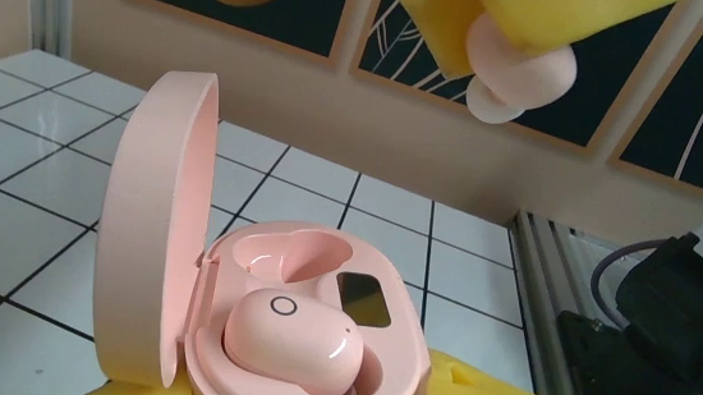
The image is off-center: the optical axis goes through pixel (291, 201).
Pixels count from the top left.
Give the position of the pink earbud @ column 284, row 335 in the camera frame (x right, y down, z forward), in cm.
[-0.1, 1.9, 7.2]
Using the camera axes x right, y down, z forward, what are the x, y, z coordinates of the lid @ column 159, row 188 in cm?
[-1.7, -0.2, 6.4]
